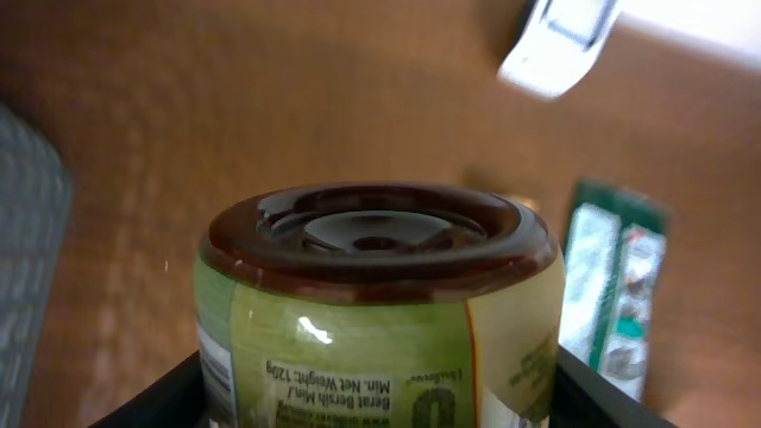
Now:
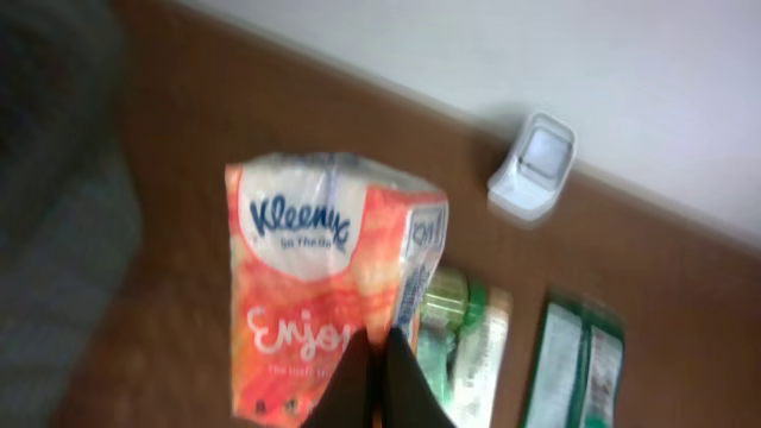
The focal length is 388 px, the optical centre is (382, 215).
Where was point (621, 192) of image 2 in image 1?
[676, 46]
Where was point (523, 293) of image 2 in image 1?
[549, 190]
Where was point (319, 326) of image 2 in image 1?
moved
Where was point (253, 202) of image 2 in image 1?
moved
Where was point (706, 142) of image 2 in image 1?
out of view
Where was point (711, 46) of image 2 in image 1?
out of view
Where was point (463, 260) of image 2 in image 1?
[474, 159]
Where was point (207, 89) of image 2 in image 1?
out of view
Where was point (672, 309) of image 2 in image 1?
[727, 189]
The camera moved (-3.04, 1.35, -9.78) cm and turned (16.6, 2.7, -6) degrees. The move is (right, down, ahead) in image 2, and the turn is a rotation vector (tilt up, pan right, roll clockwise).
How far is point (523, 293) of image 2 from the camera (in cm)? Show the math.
Match in image 1: (549, 190)
Lens distortion: small
With the camera's turn undone = (549, 190) rotated by (-16.6, -2.7, 6) degrees = (528, 320)
Shift in y = 320 − 293 = 27 px
Pixels from centre = 320 − 215 = 105 px
Depth = (focal length × move down − pixels from centre × move ahead) / shift = (388 × 1.35 − 105 × (-9.78)) / 27 = (523.8 − (-1026.9)) / 27 = 1550.7 / 27 = 57.4 cm
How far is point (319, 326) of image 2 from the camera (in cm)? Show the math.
Match in image 1: it moved, so can't triangulate
Depth ≈ 9.8 cm
